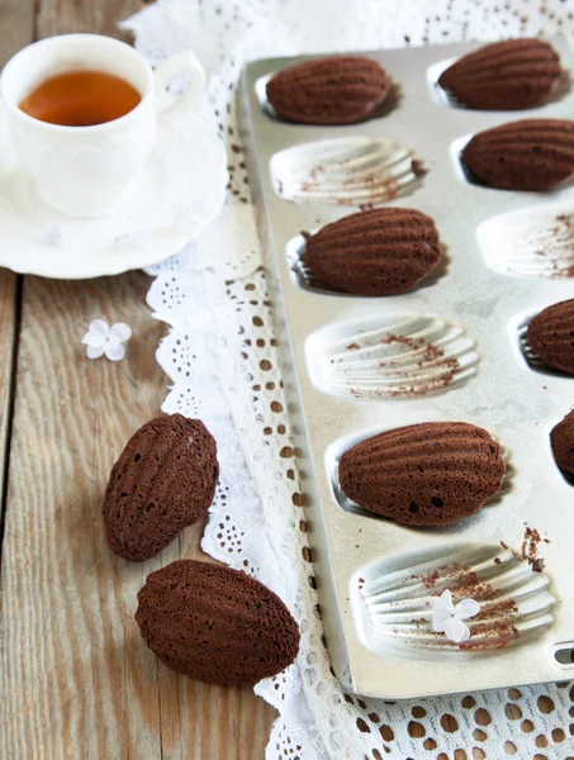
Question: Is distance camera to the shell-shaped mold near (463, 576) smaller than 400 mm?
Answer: No

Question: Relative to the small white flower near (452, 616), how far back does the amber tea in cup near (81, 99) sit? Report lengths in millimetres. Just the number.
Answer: 89

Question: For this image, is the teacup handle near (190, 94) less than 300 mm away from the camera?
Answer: No

